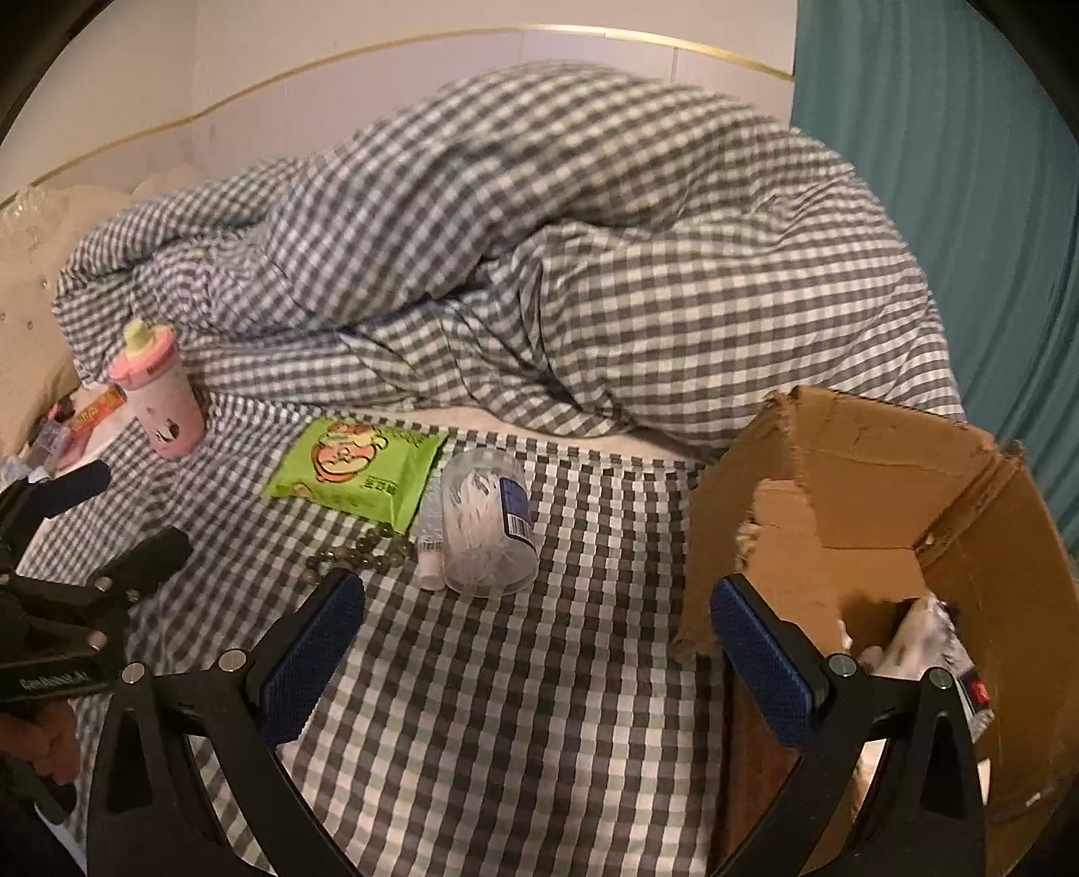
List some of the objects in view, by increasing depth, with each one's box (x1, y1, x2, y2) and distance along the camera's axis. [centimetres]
- clear plastic jar: [442, 449, 538, 598]; 25.8 cm
- checkered blanket: [26, 65, 962, 877]; 28.6 cm
- green snack packet: [262, 418, 446, 534]; 30.1 cm

